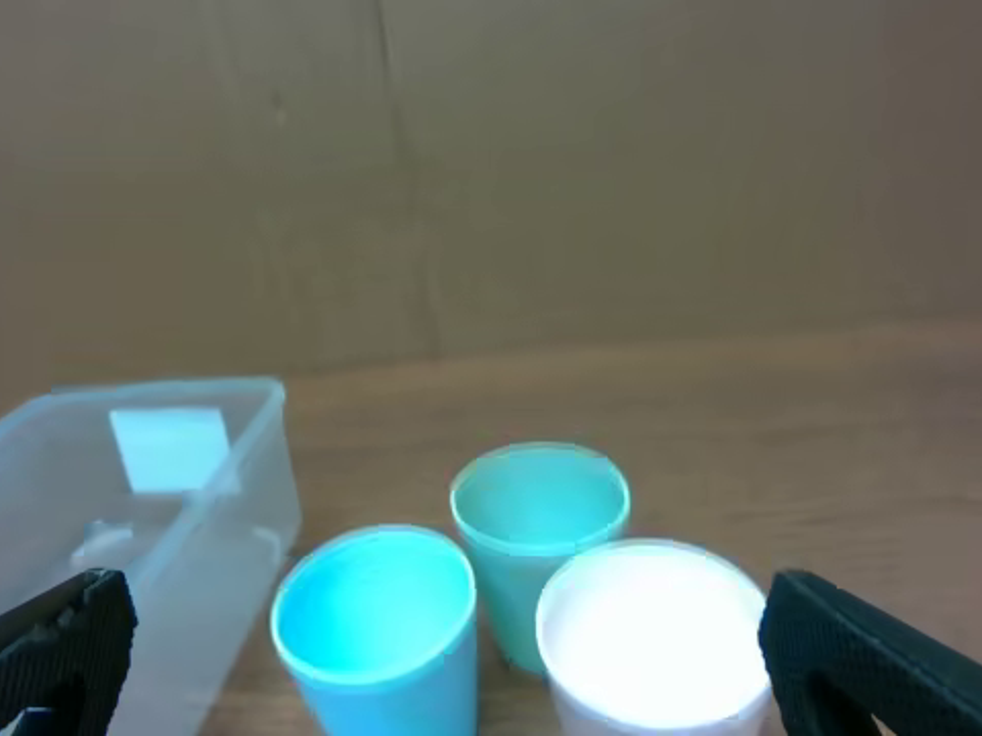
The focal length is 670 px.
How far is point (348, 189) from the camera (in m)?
0.58
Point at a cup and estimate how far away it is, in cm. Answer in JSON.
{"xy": [541, 493], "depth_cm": 33.0}
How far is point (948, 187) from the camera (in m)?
0.52
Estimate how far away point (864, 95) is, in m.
0.50
